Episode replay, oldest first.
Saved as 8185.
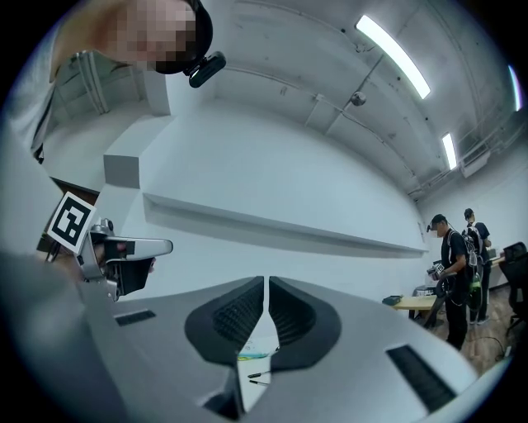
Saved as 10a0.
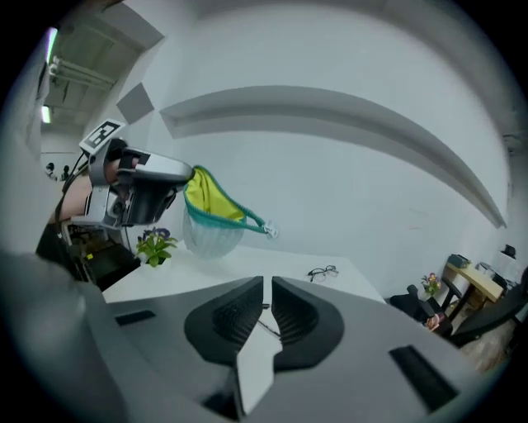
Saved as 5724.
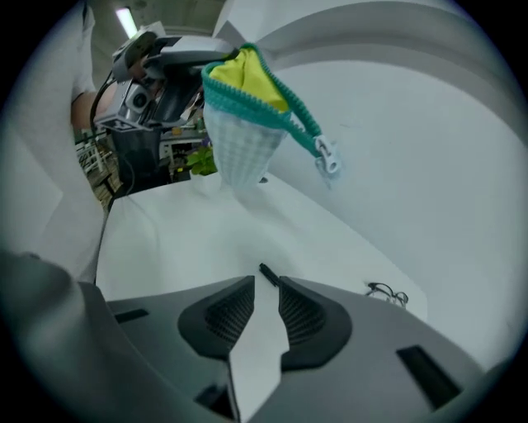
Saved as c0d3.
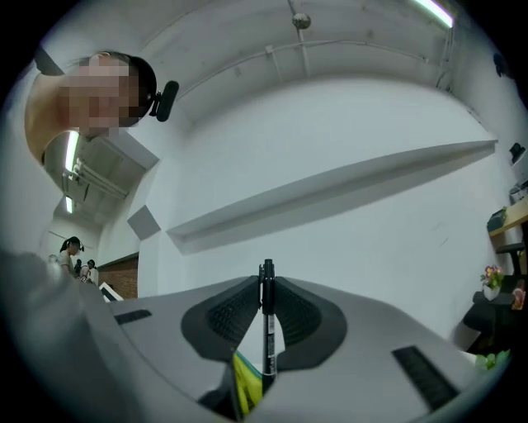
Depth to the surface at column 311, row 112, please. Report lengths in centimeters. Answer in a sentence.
From where the picture was taken, the surface at column 311, row 112 is about 71.5 cm away.
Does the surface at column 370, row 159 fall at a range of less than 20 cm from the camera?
no
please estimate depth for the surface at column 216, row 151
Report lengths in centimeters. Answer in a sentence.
From the viewpoint of this photo, the surface at column 216, row 151 is 86.2 cm away.
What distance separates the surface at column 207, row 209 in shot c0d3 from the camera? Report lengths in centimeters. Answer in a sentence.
The distance from the camera to the surface at column 207, row 209 in shot c0d3 is 64.4 cm.
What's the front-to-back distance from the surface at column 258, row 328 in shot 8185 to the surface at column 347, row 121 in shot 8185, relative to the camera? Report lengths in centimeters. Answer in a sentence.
The surface at column 347, row 121 in shot 8185 is more remote from the camera than the surface at column 258, row 328 in shot 8185 by 74.2 cm.
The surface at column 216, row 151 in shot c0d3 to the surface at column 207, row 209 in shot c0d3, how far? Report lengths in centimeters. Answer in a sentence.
A string stretched from the surface at column 216, row 151 in shot c0d3 to the surface at column 207, row 209 in shot c0d3 would measure 51.3 cm.
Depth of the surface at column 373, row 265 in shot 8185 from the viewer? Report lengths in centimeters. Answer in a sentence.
From where the picture was taken, the surface at column 373, row 265 in shot 8185 is about 112.8 cm away.
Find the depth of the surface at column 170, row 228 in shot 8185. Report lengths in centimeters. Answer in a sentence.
The estimated depth of the surface at column 170, row 228 in shot 8185 from the camera is 72.2 cm.
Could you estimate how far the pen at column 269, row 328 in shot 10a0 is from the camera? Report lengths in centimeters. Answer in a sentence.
The depth of the pen at column 269, row 328 in shot 10a0 is 20.8 cm.
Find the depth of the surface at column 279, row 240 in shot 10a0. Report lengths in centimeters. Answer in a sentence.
Looking through the camera, the surface at column 279, row 240 in shot 10a0 is about 65.7 cm away.
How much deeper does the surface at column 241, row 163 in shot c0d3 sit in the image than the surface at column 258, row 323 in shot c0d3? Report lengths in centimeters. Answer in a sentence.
The camera's distance to the surface at column 241, row 163 in shot c0d3 is greater than its distance to the surface at column 258, row 323 in shot c0d3 by 21.0 cm.
